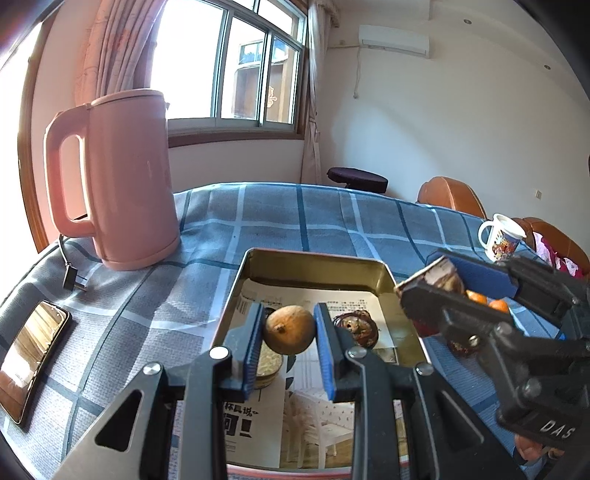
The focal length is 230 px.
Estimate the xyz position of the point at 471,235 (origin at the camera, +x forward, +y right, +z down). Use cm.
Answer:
(41.1, 44.1, -4.2)

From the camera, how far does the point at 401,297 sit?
0.298 ft

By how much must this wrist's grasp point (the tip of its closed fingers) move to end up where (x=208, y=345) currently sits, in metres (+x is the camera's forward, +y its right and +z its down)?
(0.043, -0.068, 0.045)

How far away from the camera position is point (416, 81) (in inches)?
62.09

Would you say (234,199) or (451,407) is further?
(234,199)

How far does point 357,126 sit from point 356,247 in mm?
2384

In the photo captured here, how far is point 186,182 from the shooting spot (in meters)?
1.111

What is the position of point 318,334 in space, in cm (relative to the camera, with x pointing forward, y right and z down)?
(10.1, 1.4, 3.8)

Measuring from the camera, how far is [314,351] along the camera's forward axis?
17.9cm

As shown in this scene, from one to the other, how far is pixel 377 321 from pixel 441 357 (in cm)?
8.2

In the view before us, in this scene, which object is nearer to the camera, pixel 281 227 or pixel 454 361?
pixel 454 361

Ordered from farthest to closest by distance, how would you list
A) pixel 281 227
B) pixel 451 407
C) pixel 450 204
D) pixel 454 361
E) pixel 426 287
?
pixel 450 204 > pixel 281 227 > pixel 454 361 > pixel 426 287 > pixel 451 407

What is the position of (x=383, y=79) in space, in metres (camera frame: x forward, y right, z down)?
(1.740, 1.032, -1.867)

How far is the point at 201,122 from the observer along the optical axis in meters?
1.098

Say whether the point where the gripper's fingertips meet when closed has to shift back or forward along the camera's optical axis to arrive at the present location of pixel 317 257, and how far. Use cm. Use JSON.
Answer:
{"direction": "forward", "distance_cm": 10.3}

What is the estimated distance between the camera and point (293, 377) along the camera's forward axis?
15.5cm

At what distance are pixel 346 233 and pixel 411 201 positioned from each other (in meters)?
2.358

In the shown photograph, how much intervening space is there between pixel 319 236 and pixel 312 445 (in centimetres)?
28.4

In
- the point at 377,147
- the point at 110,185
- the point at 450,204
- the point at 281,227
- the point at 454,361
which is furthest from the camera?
the point at 377,147

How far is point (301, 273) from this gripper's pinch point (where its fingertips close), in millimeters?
116

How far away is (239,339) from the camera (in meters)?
0.087

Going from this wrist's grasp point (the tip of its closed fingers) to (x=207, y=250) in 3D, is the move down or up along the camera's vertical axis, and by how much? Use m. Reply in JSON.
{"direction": "up", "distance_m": 0.038}

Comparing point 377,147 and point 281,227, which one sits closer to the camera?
point 281,227

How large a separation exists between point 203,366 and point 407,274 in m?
0.299

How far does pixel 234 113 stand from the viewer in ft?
4.502

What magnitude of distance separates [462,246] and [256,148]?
155.6cm

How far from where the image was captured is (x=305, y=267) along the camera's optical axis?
0.241 m
